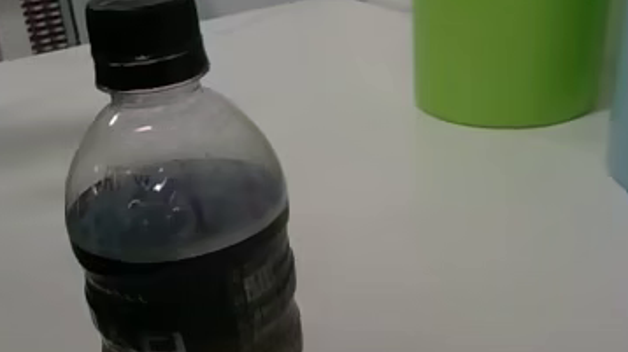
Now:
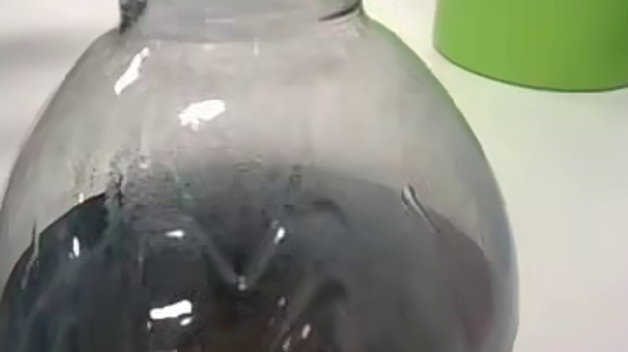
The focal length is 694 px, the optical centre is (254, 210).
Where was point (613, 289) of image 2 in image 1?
[506, 260]
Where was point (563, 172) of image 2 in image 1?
[493, 186]
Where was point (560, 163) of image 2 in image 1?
[492, 180]
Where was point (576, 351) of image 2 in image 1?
[467, 297]
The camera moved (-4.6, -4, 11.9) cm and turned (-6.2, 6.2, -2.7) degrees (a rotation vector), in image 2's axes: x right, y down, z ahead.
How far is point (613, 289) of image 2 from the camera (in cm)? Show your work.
Same point in image 1: (506, 260)
Lens distortion: small
Corrected for the turn = (506, 260) rotated by (6.2, -6.2, 2.7) degrees = (423, 194)
Shift in x = 423 - 613 = -190 px
Pixels from centre = 423 - 254 = 169 px
Depth = (focal length × move right - pixels from centre × move ahead) / shift = (694 × (-4.6) - 169 × 11.9) / (-190) = (-3192.4 - 2011.1) / (-190) = -5203.5 / (-190) = 27.4 cm
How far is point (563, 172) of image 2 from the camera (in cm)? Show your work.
Same point in image 1: (493, 186)
Lens distortion: small
Corrected for the turn = (493, 186) rotated by (6.2, -6.2, 2.7) degrees = (416, 121)
Shift in x = 416 - 563 = -147 px
Pixels from centre = 416 - 254 = 162 px
Depth = (focal length × move right - pixels from centre × move ahead) / shift = (694 × (-4.6) - 162 × 11.9) / (-147) = (-3192.4 - 1927.8) / (-147) = -5120.2 / (-147) = 34.8 cm
